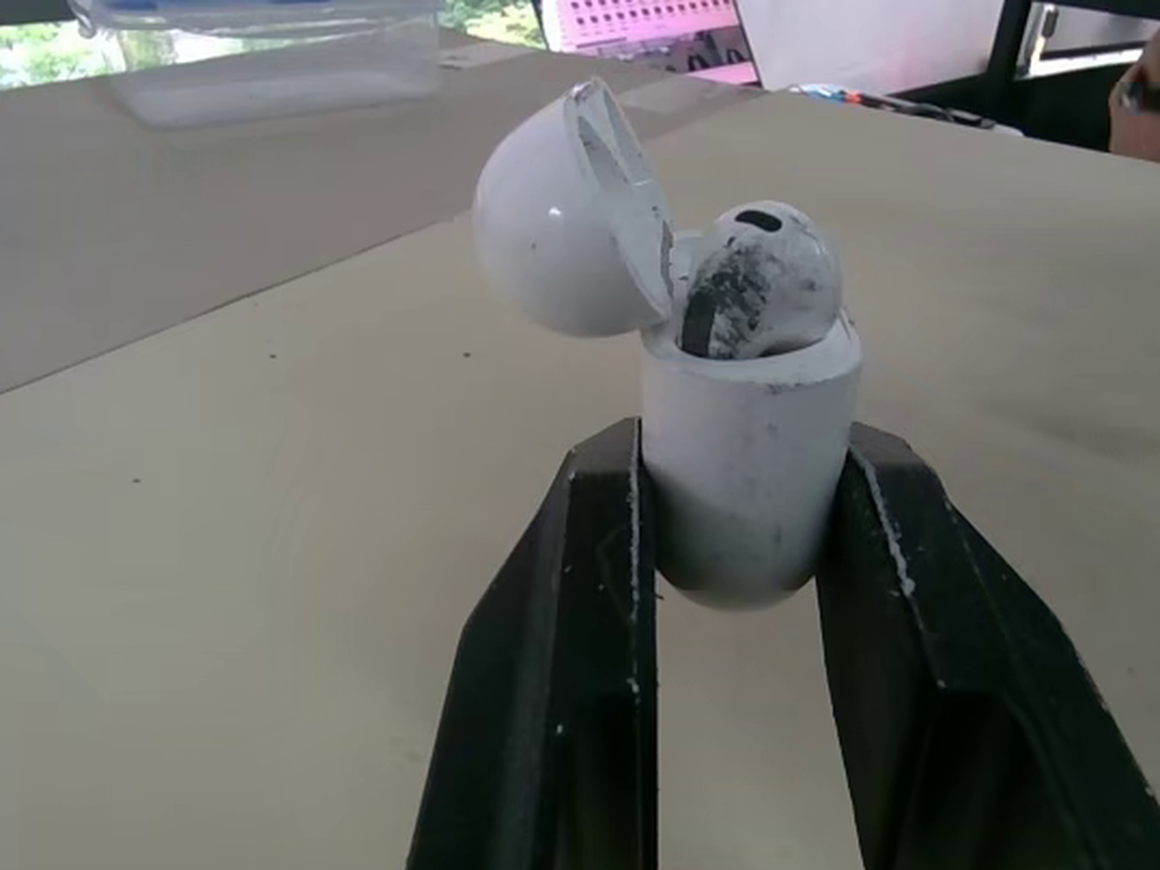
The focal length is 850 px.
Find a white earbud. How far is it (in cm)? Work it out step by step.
Location: (769, 289)
Edges: (759, 203), (759, 356)
Size in pixels = 356 - 203 = 153 px
True size ≈ 1.4 cm
Distance = focal length · true size / size in pixels = 850 · 1.4 / 153 = 7.8 cm
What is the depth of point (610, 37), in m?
1.028
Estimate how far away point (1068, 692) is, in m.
0.061
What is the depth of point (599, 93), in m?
0.076
